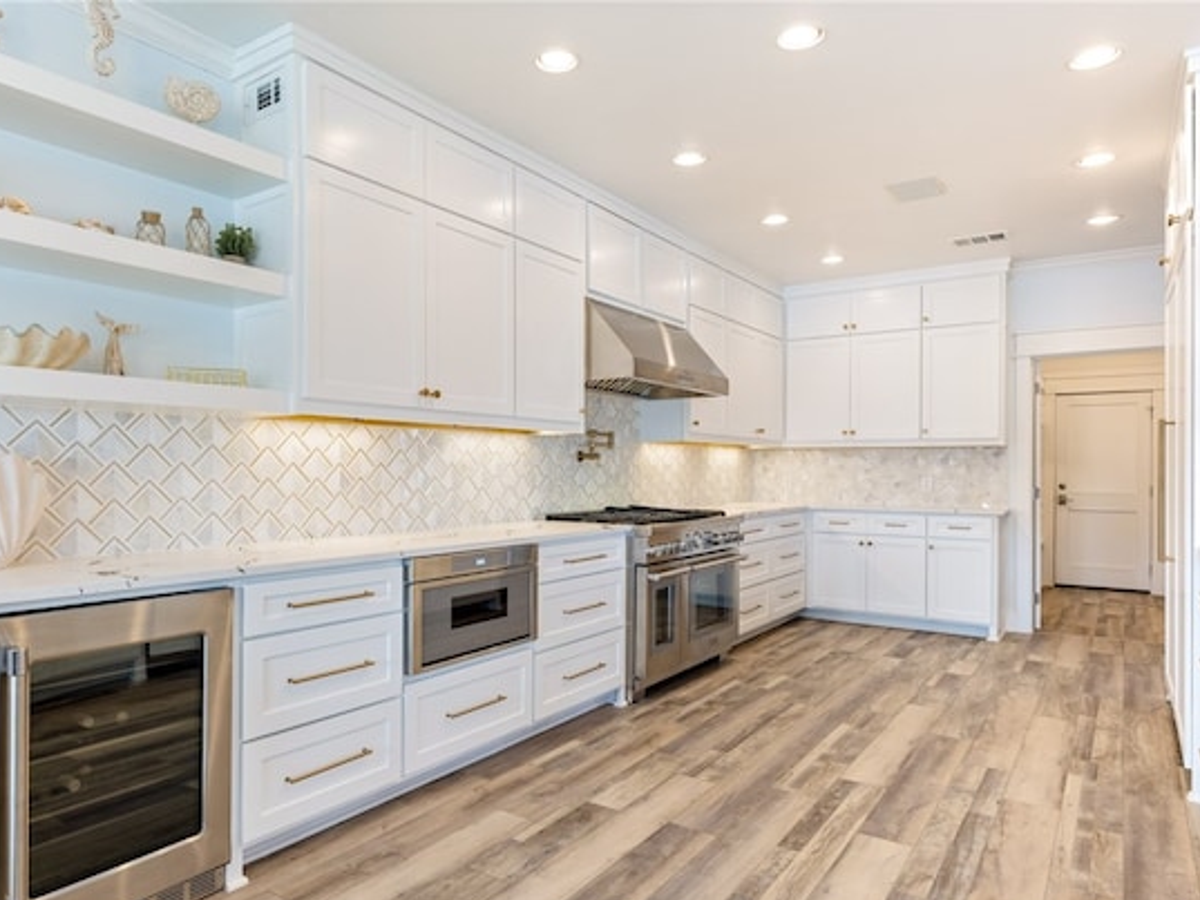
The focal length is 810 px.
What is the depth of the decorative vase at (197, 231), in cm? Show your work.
Edges: (198, 206), (200, 254)
Real size ≈ 15.8 cm
Apparent size = √((200 − 198)² + (254 − 206)²) = 48 px
Distance = focal length × real size ÷ apparent size = 810 × 15.8 ÷ 48 = 266.6 cm
